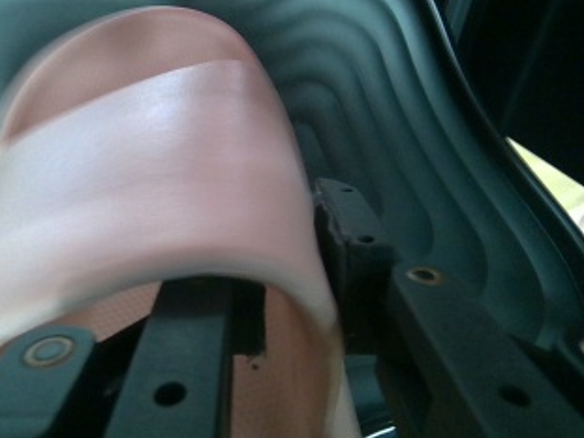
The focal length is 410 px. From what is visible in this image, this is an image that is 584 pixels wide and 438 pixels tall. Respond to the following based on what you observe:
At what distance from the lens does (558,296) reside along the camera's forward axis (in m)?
0.194

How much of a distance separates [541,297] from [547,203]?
44 mm

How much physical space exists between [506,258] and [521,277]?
1.1 cm

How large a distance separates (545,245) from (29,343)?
0.206 m

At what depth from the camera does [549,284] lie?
0.641 ft

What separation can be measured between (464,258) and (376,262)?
136 mm

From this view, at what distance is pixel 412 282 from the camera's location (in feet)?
0.242

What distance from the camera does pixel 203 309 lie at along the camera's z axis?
0.214ft

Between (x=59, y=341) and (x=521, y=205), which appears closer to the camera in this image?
(x=59, y=341)

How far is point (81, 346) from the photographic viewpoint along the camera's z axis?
0.058 meters

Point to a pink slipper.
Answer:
(149, 183)

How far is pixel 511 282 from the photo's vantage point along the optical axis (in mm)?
199

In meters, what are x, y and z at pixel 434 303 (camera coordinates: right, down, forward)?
(0.023, 0.014, 0.068)

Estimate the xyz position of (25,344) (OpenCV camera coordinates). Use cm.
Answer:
(-4.0, 1.9, 5.8)

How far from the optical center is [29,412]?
0.048 meters

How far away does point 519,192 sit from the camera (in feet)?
0.632

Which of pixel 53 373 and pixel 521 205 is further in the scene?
pixel 521 205
